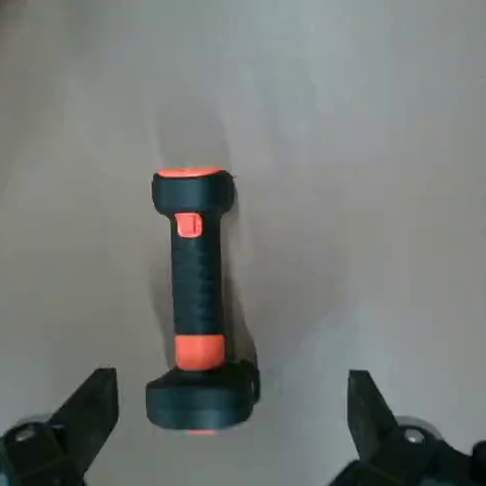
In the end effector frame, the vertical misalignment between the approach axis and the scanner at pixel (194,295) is 0.5 inches up.
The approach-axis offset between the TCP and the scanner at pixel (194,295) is 3.4 inches.
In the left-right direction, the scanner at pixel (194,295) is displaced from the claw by 1.2 inches to the left.
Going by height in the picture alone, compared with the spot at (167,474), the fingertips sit higher.
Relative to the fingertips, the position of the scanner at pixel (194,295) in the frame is higher.
